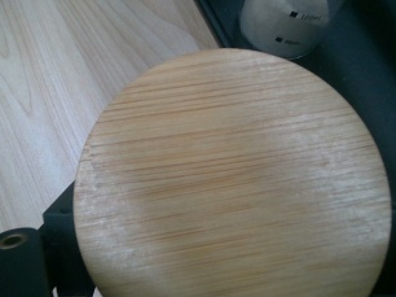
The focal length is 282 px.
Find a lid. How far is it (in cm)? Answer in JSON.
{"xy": [231, 180], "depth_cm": 5.3}
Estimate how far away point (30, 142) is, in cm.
18.6
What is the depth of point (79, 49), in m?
0.20
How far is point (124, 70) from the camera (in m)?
0.20
